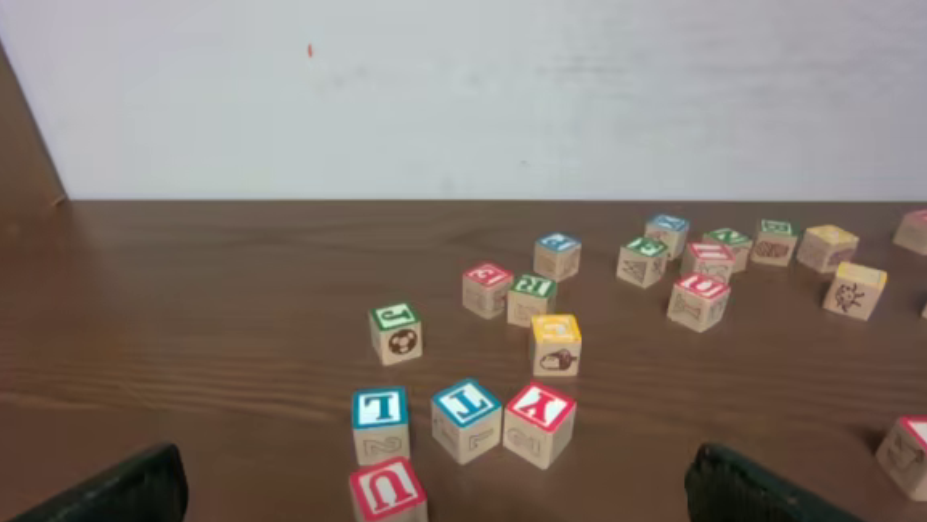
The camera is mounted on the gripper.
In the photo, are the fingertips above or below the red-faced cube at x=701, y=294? below
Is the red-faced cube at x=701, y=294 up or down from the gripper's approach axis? down
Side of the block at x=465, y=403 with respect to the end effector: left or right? right
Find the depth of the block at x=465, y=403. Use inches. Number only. 11.6
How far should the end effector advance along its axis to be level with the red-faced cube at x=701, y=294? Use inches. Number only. 10.6
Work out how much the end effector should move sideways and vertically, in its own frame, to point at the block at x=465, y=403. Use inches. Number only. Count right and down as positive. 0.8, 4.5
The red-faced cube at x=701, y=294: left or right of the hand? right
